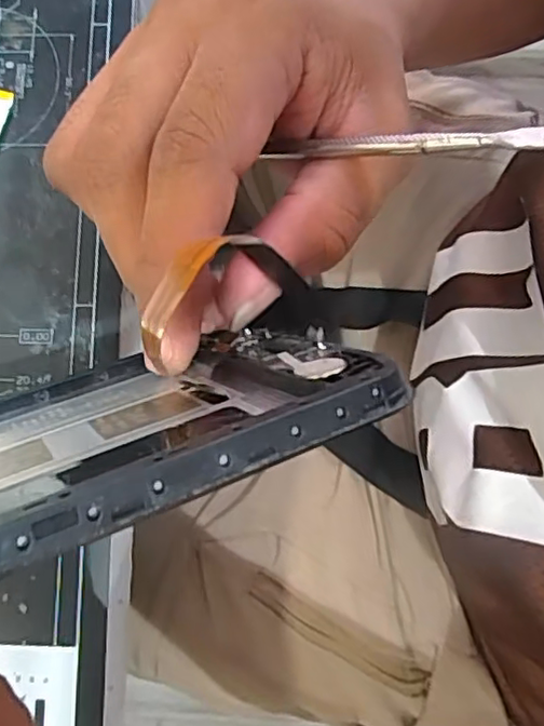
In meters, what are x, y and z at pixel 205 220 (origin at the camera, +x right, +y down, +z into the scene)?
(-0.015, -0.032, 0.140)

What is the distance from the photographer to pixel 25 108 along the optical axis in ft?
0.835

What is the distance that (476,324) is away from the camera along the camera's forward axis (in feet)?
1.097

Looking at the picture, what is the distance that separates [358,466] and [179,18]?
33.9cm

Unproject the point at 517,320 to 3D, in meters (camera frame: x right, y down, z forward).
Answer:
(0.108, -0.024, 0.317)

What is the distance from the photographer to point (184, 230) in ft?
0.455

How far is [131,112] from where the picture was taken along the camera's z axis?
14.4 cm

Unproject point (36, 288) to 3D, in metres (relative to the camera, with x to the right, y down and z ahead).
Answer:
(-0.095, -0.030, 0.249)

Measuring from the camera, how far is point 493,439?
316mm

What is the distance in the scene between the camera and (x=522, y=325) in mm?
313

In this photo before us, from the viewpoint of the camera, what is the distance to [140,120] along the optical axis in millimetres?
144

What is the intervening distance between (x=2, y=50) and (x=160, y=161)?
0.580ft

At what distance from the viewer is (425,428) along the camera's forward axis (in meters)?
0.365

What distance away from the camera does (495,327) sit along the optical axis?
0.325 metres

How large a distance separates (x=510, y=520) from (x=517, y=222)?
0.463 feet
